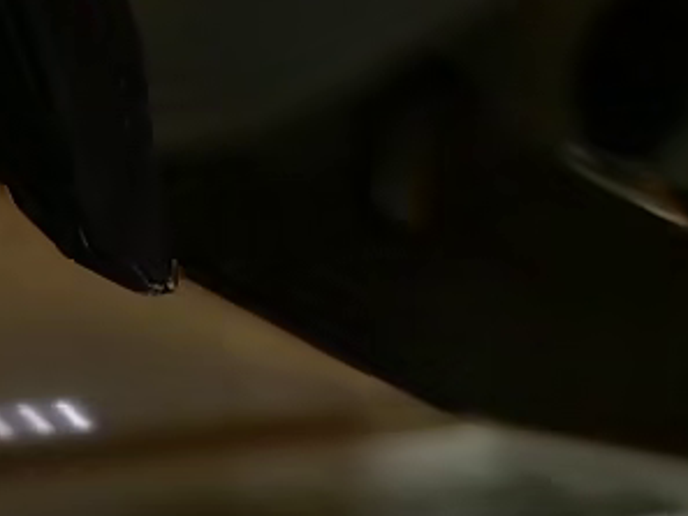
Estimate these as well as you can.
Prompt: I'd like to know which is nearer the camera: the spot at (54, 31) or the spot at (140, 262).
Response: The spot at (54, 31).

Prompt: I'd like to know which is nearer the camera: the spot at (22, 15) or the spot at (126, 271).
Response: The spot at (22, 15).

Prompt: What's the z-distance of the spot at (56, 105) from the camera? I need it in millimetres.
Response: 84 mm.

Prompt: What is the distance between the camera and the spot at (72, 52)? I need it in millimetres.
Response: 84 mm.

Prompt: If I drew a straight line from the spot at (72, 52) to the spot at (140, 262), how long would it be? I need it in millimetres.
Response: 27 mm.

